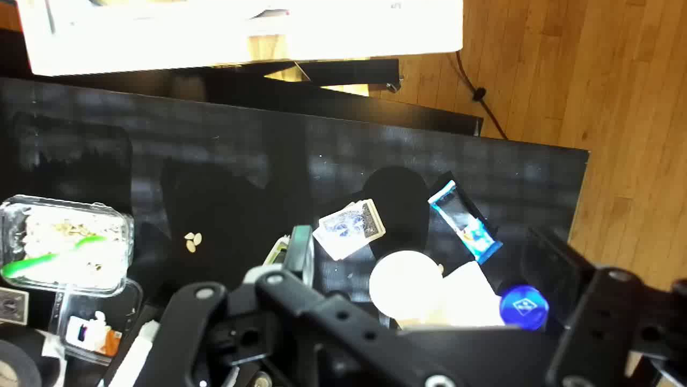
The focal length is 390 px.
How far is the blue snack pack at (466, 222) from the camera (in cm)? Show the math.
Real span ≈ 14.1 cm
Opposite edges: (439, 190), (492, 253)
Span in pixels = sqrt((492 - 439)^2 + (253 - 190)^2) = 82 px
Depth = focal length * real span / span in pixels = 390 * 14.1 / 82 = 67.1 cm
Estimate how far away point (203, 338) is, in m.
0.091
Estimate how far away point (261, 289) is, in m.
0.111
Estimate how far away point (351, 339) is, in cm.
8.4
